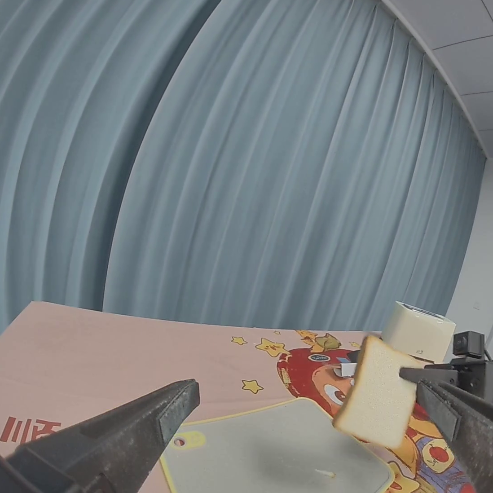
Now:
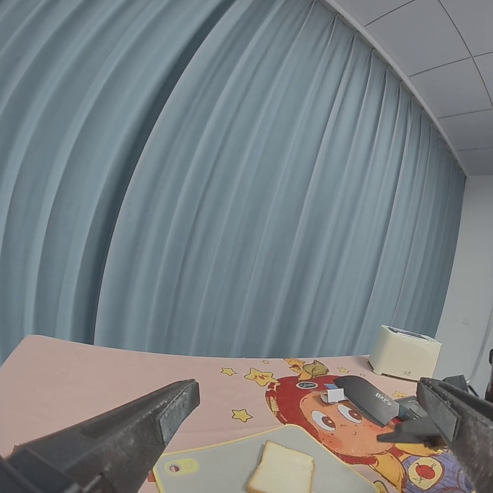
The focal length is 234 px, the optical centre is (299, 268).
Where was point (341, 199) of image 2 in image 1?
[358, 171]
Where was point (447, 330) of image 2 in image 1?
[458, 311]
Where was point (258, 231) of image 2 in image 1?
[273, 200]
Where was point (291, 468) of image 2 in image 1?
[303, 445]
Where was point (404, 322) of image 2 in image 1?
[416, 299]
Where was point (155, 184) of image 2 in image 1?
[167, 149]
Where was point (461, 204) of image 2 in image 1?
[480, 185]
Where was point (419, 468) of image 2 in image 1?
[432, 449]
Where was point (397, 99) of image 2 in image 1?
[419, 72]
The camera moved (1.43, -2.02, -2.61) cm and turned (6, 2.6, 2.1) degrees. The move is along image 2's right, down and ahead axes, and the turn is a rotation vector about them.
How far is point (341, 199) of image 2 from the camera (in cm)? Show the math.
In image 1: (358, 171)
Lens distortion: too large to triangulate
Depth ≈ 138.5 cm
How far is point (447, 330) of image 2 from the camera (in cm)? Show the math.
In image 1: (458, 311)
Lens distortion: too large to triangulate
Depth ≈ 253.0 cm
